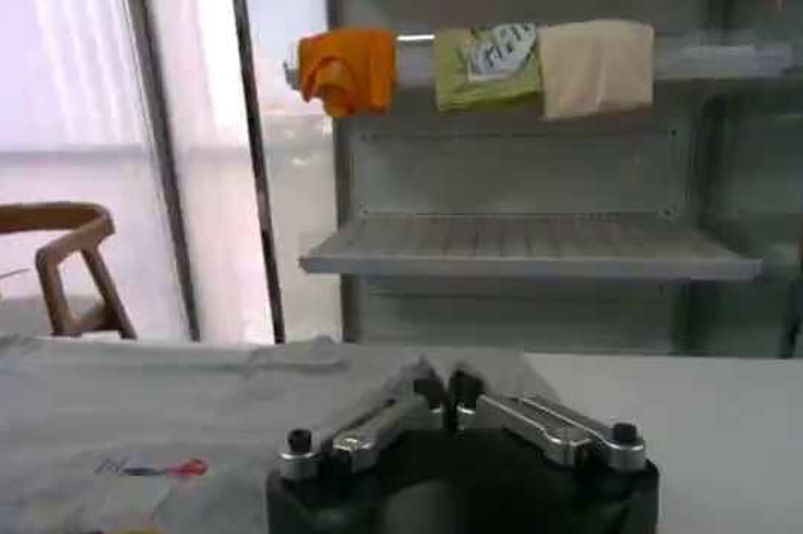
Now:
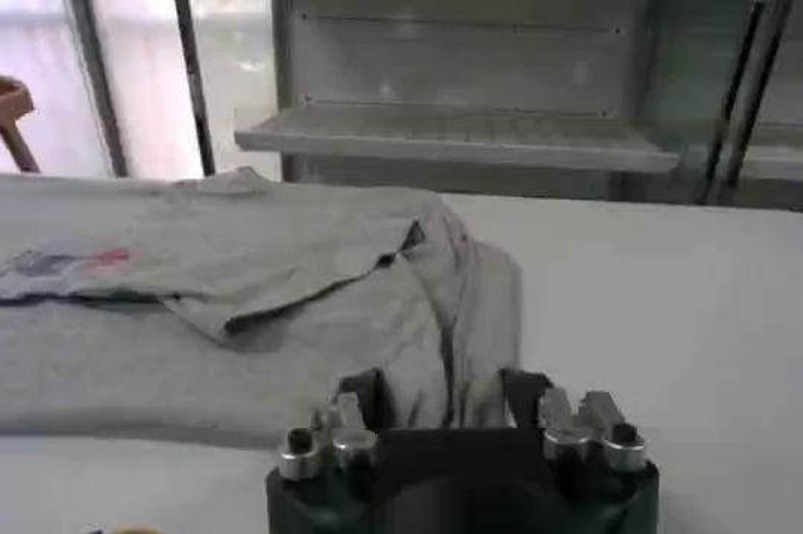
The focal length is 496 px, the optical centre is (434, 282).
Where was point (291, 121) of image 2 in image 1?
[351, 240]
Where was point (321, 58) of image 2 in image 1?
[379, 175]
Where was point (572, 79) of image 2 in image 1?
[630, 181]
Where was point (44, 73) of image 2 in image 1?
[127, 199]
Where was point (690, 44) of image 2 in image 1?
[758, 144]
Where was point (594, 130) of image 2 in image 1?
[661, 233]
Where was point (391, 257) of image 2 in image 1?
hidden
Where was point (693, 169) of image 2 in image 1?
[780, 274]
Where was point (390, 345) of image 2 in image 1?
out of view
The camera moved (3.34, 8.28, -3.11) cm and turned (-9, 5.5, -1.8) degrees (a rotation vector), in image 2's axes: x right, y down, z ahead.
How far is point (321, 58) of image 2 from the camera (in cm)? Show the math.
In image 1: (379, 175)
Lens distortion: small
Corrected for the turn = (379, 175) rotated by (9, -5.5, 1.8) degrees = (331, 85)
Shift in y = 85 - 58 = 27 px
Pixels from centre = 85 - 282 = -197 px
Depth = (focal length * move down - pixels from centre * move ahead) / shift = (496 * 8.28 - (-197) * (-3.11)) / 27 = (4106.88 - 612.67) / 27 = 3494.21 / 27 = 129.4 cm
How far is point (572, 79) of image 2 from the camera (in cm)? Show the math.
In image 1: (630, 181)
Lens distortion: small
Corrected for the turn = (630, 181) rotated by (9, -5.5, 1.8) degrees = (588, 107)
Shift in y = 107 - 79 = 28 px
Pixels from centre = 107 - 282 = -175 px
Depth = (focal length * move down - pixels from centre * move ahead) / shift = (496 * 8.28 - (-175) * (-3.11)) / 28 = (4106.88 - 544.25) / 28 = 3562.63 / 28 = 127.2 cm
